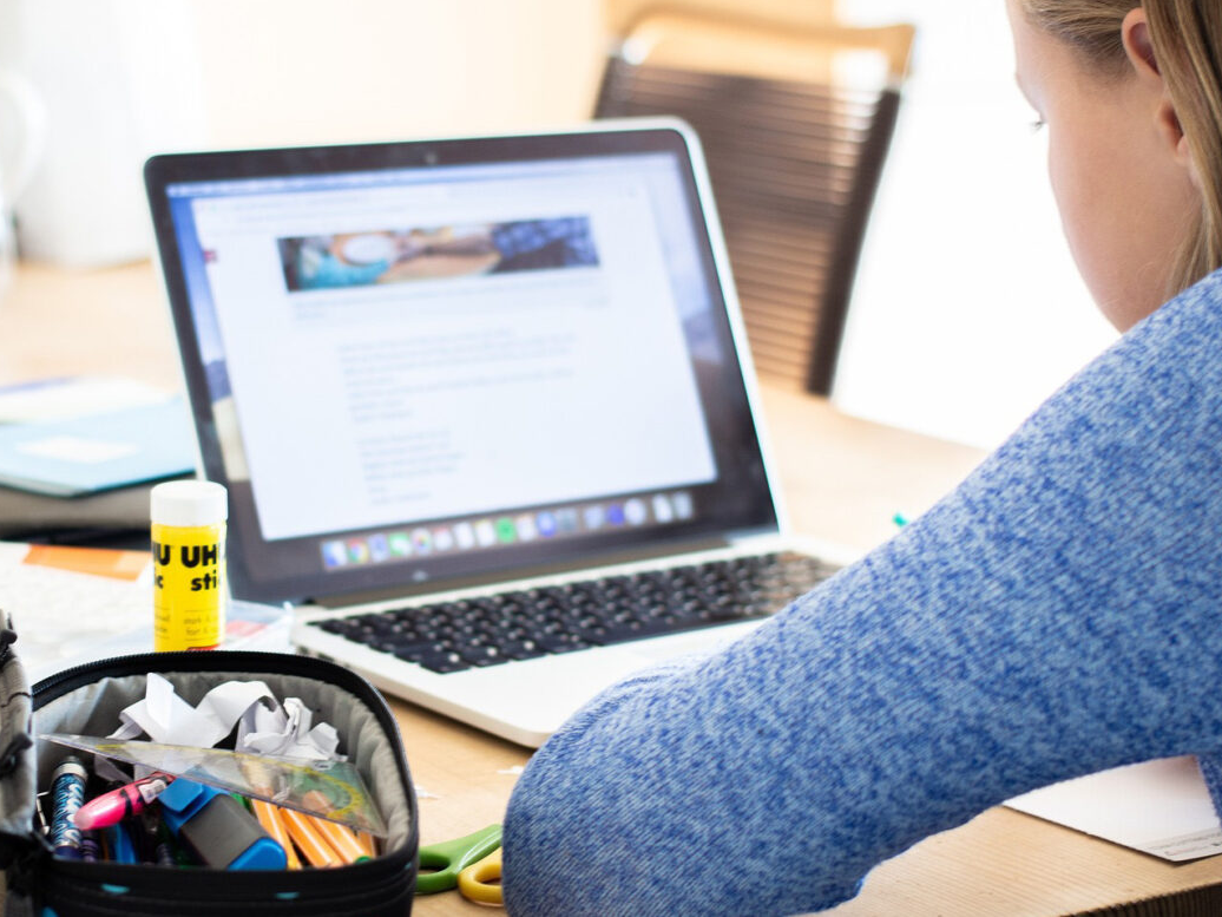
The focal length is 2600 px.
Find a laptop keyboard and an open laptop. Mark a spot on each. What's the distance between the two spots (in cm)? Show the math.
Laptop keyboard: pixel (586, 611), depth ≈ 113.4 cm
Open laptop: pixel (477, 407), depth ≈ 120.7 cm
Offset in the image plane ≈ 10.1 cm
Depth offset = 120.7 − 113.4 = 7.3 cm
Distance = √(offset in the image plane² + depth offset²) = √(10.1² + 7.3²) = 12.5 cm
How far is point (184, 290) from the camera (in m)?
1.17
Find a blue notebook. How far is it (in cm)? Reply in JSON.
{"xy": [60, 452], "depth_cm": 129.5}
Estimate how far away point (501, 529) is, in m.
1.19
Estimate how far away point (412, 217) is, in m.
1.23
